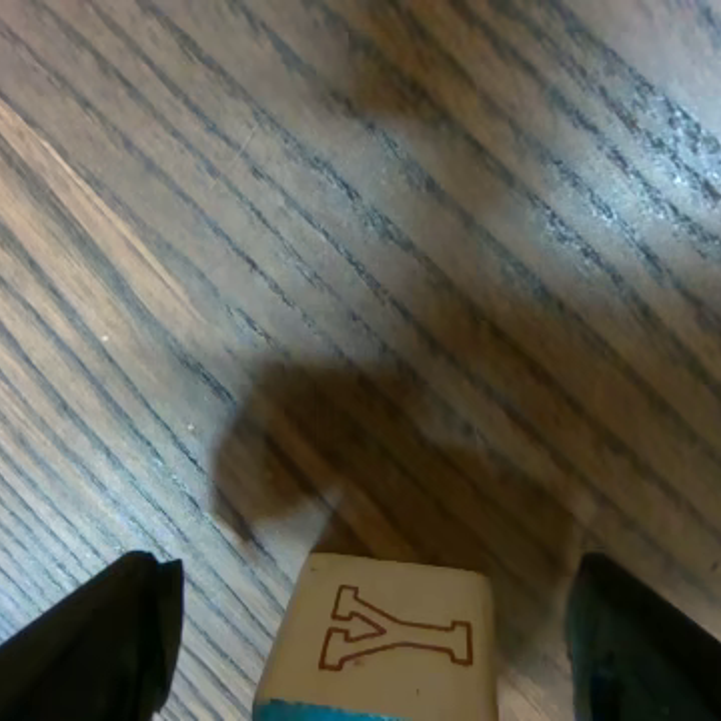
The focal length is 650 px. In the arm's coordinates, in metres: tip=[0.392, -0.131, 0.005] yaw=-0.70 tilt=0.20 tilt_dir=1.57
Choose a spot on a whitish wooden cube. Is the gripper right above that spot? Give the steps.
Whitish wooden cube: at (385, 639)
Where the gripper would land: (344, 592)
Gap right in the picture ≈ 0.006 m
Gap up in the picture ≈ 0.000 m
Picture right, in the arm's axes = (cos(yaw), sin(yaw)) = (cos(-0.70), sin(-0.70)) = (0.765, -0.644)
Picture up, in the arm's axes = (-sin(yaw), cos(yaw)) = (0.644, 0.765)
Move = gap right * picture right + gap up * picture up = 0.006 * (0.765, -0.644) + 0.000 * (0.644, 0.765) = (0.005, -0.004) m
Goal = tip + move = (0.392, -0.131) + (0.005, -0.004) = (0.397, -0.135) m
Distance to move = sqrt(0.005^2 + (-0.004)^2) = 0.006 m
Lined up (within 0.02 m)? 0.006 < 0.02, so yes
